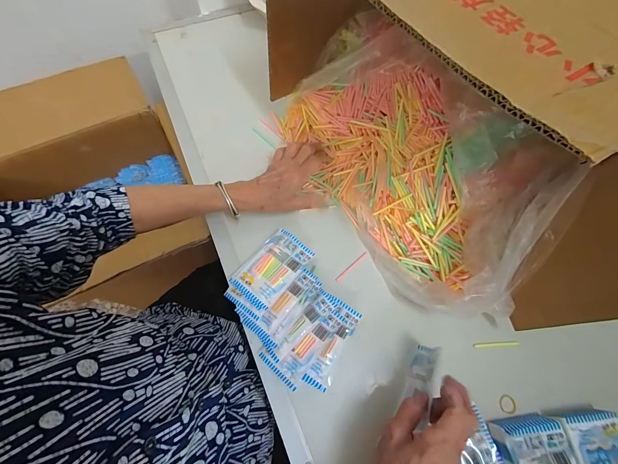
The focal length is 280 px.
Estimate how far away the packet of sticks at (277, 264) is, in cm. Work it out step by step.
Endpoints: (297, 239), (244, 296)
Actual span ≈ 11.1 cm
Apparent span = √((297 − 244)² + (296 − 239)²) = 78 px
Depth = focal length × actual span / apparent span = 280 × 11.1 / 78 = 39.8 cm
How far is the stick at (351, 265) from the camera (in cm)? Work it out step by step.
Endpoints: (335, 281), (366, 252)
Actual span ≈ 6.2 cm
Apparent span = √((366 − 335)² + (281 − 252)²) = 42 px
Depth = focal length × actual span / apparent span = 280 × 6.2 / 42 = 41.3 cm
